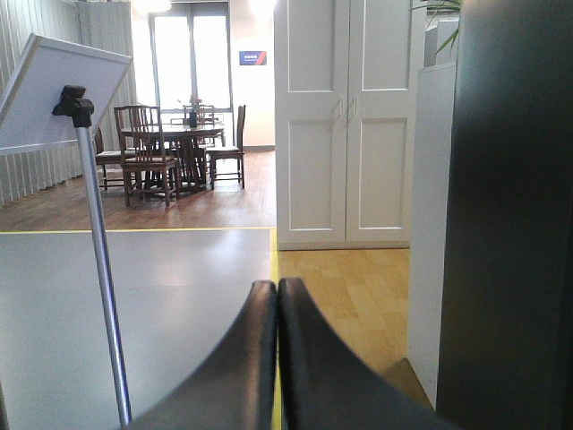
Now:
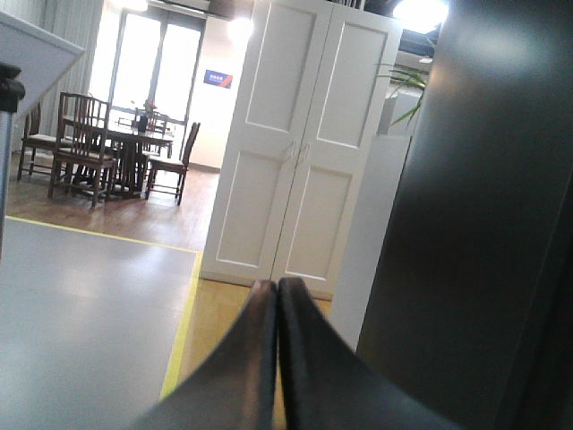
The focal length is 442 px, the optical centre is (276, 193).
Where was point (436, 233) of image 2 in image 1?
[499, 150]
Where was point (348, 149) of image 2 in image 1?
[397, 92]
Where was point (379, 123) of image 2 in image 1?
[424, 57]
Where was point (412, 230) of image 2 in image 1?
[475, 154]
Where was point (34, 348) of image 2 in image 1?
[148, 337]
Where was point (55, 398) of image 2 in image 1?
[177, 375]
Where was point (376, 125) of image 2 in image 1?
[422, 61]
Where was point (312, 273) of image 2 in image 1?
[385, 225]
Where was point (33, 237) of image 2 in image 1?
[123, 244]
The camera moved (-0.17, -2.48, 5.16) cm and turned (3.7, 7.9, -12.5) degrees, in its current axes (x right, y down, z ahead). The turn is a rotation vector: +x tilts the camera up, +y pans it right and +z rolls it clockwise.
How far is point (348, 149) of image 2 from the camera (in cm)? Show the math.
In image 1: (397, 92)
Lens distortion: small
Corrected for the turn = (397, 92) rotated by (-3.7, -7.9, 12.5) degrees = (348, 145)
Shift in y = 145 - 149 = -4 px, too small to triangulate
Depth ≈ 293.6 cm
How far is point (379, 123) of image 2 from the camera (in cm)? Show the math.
In image 1: (424, 57)
Lens distortion: small
Corrected for the turn = (424, 57) rotated by (-3.7, -7.9, 12.5) degrees = (379, 119)
Shift in y = 119 - 123 = -4 px, too small to triangulate
Depth ≈ 293.6 cm
